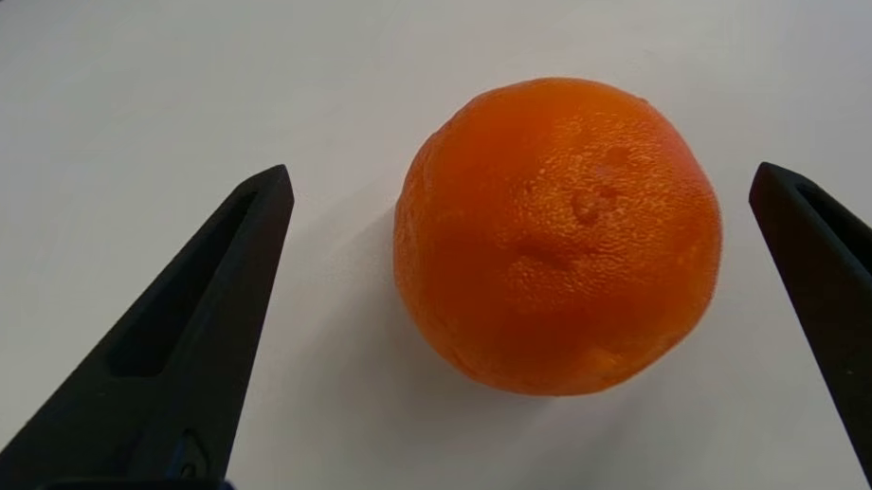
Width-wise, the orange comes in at 69 mm.
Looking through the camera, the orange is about 115 mm away.
